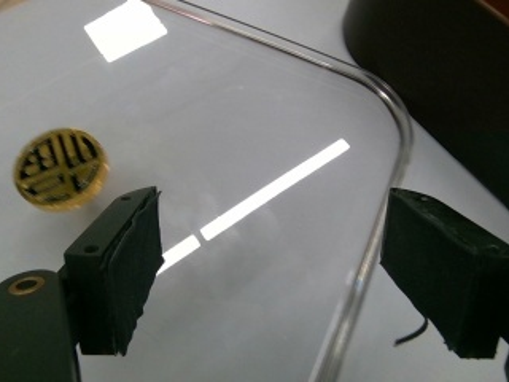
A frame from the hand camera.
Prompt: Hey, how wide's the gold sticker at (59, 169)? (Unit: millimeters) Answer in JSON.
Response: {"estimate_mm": 33}

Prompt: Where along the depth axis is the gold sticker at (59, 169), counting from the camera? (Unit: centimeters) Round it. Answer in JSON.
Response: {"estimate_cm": 13}

